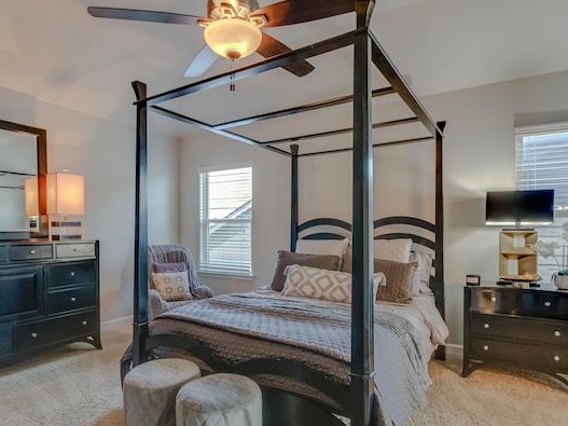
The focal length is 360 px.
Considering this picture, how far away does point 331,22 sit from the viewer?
2809mm

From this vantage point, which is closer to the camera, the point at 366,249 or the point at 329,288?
the point at 366,249

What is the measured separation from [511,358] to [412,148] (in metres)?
2.05

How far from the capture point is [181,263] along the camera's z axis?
427 centimetres

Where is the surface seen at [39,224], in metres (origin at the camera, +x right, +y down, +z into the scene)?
(-2.49, 0.12, 3.51)

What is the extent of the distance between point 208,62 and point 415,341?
7.07ft

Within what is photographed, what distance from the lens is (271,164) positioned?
4458 millimetres

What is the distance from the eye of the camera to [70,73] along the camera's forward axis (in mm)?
3438

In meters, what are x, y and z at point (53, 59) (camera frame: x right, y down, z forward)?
(-2.10, -1.39, 3.22)

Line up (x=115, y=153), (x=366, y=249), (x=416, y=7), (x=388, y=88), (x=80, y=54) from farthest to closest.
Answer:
(x=115, y=153), (x=80, y=54), (x=416, y=7), (x=388, y=88), (x=366, y=249)

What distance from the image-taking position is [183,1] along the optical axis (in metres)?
2.58

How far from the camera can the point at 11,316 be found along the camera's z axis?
2.92 m

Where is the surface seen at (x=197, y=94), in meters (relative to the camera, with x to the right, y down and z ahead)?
(-0.99, -1.35, 4.10)

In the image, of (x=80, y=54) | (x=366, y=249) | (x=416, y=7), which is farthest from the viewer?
(x=80, y=54)

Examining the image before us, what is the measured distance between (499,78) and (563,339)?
224 centimetres

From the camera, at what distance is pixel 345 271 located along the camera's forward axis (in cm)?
312

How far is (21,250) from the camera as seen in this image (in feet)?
9.97

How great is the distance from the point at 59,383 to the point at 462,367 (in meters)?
3.31

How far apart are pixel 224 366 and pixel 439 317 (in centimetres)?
188

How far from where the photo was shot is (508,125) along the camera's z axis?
3319 millimetres

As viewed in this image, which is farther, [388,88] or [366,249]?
[388,88]

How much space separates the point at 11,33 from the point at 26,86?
27.4 inches
